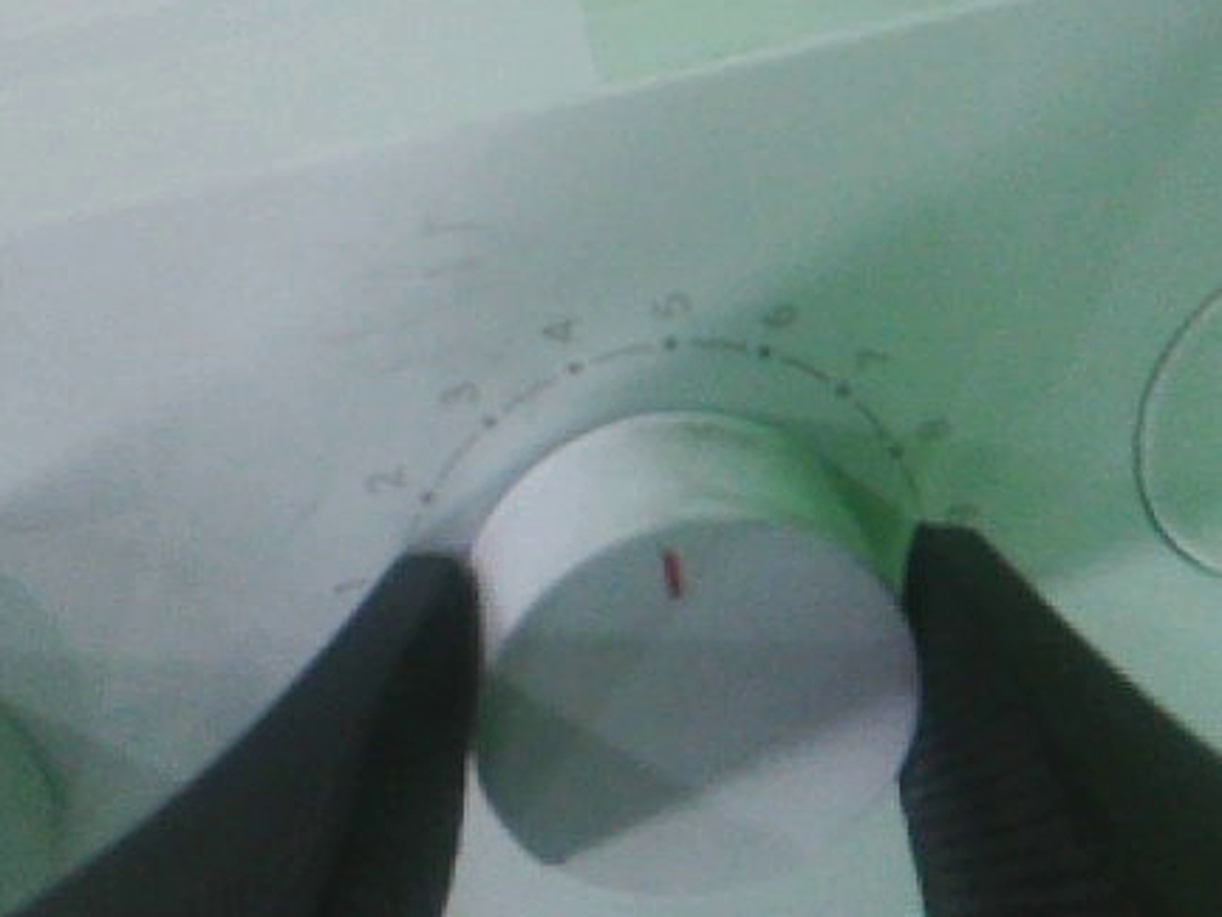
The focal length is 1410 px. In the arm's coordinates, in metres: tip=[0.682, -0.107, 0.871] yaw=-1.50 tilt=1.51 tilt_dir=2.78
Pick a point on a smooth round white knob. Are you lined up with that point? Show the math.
Smooth round white knob: pixel (683, 720)
Spot straight below the gripper: (659, 652)
Gap right in the image ≈ 0.004 m
Gap up in the image ≈ 0.010 m (measured parallel to the ground, though from here the point appears below the landing spot)
Image right, in the arm's axes = (cos(yaw), sin(yaw)) = (cos(-1.50), sin(-1.50)) = (0.071, -0.997)
Image up, in the arm's axes = (-sin(yaw), cos(yaw)) = (0.997, 0.071)
Move = gap right × image right + gap up × image up = 0.004 × (0.071, -0.997) + 0.010 × (0.997, 0.071) = (0.010, -0.003) m
New position = tip + move = (0.682, -0.107) + (0.010, -0.003) = (0.692, -0.110) m
Distance to move = √(0.010² + (-0.003)²) = 0.010 m
Lined up (within 0.02 m)? 0.010 < 0.02, so yes
